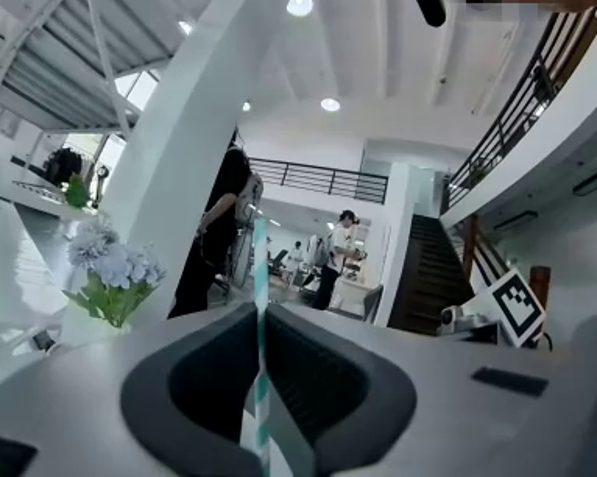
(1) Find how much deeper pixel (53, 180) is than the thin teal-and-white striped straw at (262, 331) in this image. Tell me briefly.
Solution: Pixel (53, 180) is 9 feet farther back.
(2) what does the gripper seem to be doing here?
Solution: it seems to be picking up or holding a striped straw.
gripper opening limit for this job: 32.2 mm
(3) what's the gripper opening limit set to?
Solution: 32.2 mm
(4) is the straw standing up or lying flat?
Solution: it looks upright in the view.
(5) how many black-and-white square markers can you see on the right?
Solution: just one
